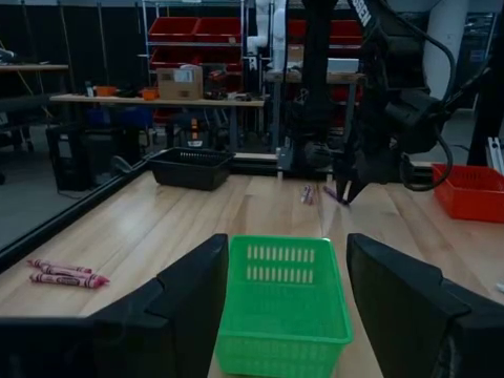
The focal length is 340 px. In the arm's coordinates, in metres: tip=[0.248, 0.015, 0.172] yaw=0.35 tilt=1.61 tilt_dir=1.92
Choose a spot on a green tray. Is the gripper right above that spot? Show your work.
Green tray: pixel (286, 327)
Spot straight below the gripper: below the image
Error right in the image ≈ 0.015 m
Error up in the image ≈ 0.179 m
Image right, in the arm's axes = (cos(yaw), sin(yaw)) = (cos(0.35), sin(0.35)) = (0.939, 0.343)
Image up, in the arm's axes = (-sin(yaw), cos(yaw)) = (-0.343, 0.939)
Move = error right × image right + error up × image up = 0.015 × (0.939, 0.343) + 0.179 × (-0.343, 0.939) = (-0.047, 0.173) m
Target = tip + move = (0.248, 0.015) + (-0.047, 0.173) = (0.201, 0.188) m
Length of the move = √((-0.047)² + 0.173²) = 0.179 m
Lined up (within 0.02 m)? 0.179 ≥ 0.02, so no
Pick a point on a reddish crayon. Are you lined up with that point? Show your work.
Reddish crayon: pixel (38, 277)
Spot straight below the gripper: below the image
Error right in the image ≈ -0.267 m
Error up in the image ≈ 0.241 m
Image right, in the arm's axes = (cos(yaw), sin(yaw)) = (cos(0.35), sin(0.35)) = (0.939, 0.343)
Image up, in the arm's axes = (-sin(yaw), cos(yaw)) = (-0.343, 0.939)
Move = error right × image right + error up × image up = -0.267 × (0.939, 0.343) + 0.241 × (-0.343, 0.939) = (-0.333, 0.135) m
Target = tip + move = (0.248, 0.015) + (-0.333, 0.135) = (-0.085, 0.150) m
Length of the move = √((-0.333)² + 0.135²) = 0.359 m
Lined up (within 0.02 m)? 0.359 ≥ 0.02, so no
